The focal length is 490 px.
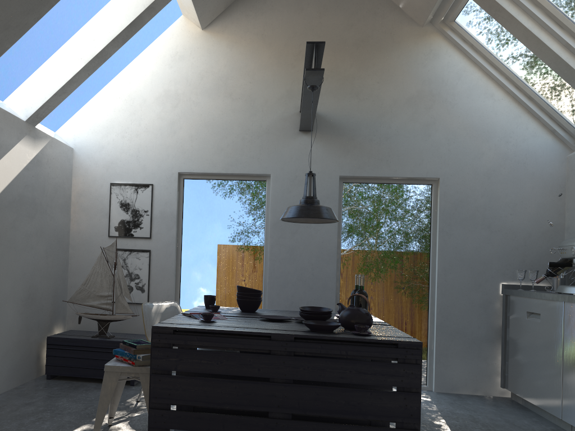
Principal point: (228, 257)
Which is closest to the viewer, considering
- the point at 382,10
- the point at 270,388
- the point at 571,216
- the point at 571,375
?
the point at 270,388

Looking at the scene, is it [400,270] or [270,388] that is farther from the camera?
[400,270]

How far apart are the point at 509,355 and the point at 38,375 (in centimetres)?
449

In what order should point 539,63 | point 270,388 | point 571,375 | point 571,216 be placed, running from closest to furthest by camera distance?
point 270,388, point 571,375, point 539,63, point 571,216

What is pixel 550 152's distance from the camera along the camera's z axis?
15.7 ft

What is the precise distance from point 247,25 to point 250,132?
1125 mm

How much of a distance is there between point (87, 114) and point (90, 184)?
77cm

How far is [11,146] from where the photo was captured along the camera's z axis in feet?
13.6

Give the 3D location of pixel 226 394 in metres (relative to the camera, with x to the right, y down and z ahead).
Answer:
(-0.01, 0.77, 2.77)

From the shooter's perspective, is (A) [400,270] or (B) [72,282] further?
(B) [72,282]

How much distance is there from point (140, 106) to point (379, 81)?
98.5 inches

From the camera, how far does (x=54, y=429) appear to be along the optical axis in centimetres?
333

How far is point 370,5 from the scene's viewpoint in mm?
5005

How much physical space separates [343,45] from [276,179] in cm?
153

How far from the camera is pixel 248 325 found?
308 centimetres

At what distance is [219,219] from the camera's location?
5.23 metres

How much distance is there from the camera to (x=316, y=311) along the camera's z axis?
329 centimetres

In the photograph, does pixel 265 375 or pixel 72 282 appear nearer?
pixel 265 375

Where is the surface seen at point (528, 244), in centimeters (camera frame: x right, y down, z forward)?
(294, -12, 478)

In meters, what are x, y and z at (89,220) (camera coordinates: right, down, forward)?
(-1.48, -0.40, 5.31)

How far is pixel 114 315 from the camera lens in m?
4.82

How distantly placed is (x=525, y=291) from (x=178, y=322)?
3.18 meters

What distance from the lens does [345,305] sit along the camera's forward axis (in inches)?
199
